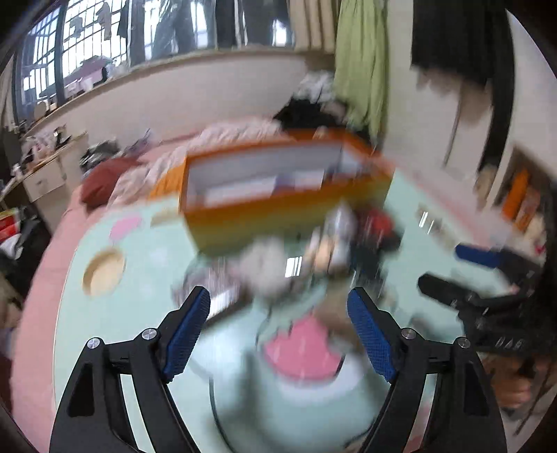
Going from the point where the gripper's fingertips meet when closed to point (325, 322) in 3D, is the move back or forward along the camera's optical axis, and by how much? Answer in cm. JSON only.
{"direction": "forward", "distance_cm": 2.3}

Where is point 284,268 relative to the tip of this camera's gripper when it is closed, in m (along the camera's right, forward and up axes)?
(0.006, 0.047, 0.005)

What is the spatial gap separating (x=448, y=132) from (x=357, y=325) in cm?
107.0

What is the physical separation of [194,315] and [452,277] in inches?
10.59

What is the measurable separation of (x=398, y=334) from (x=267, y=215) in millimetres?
162

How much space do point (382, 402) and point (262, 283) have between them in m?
0.14

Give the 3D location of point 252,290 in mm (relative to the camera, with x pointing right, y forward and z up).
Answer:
(-20, 170, -46)

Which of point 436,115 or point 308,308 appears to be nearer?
point 308,308

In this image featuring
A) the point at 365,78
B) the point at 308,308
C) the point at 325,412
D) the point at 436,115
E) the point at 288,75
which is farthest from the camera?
the point at 288,75

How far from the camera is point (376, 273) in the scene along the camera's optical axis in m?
0.17

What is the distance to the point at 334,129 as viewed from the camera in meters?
1.05

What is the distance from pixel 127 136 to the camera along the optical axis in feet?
3.53

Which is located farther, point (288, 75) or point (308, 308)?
point (288, 75)

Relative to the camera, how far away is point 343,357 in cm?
14.6

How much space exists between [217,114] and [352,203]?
1.34 m

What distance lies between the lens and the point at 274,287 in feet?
0.56

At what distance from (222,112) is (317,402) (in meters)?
1.50

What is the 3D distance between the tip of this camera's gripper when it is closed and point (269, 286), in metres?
0.04

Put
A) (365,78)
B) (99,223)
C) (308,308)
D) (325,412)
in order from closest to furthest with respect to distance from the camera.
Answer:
(325,412), (308,308), (99,223), (365,78)

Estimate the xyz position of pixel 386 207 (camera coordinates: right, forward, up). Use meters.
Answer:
(0.158, 0.279, 0.038)

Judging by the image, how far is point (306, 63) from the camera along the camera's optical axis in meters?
1.15

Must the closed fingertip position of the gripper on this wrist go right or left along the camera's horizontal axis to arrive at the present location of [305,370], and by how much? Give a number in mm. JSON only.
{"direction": "right", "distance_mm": 22}

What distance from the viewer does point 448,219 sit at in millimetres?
261

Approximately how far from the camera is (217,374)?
0.447 ft

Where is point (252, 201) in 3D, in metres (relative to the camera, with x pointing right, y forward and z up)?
(-0.022, 0.190, 0.029)

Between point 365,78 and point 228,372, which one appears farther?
point 365,78

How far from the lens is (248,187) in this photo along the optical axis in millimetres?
298
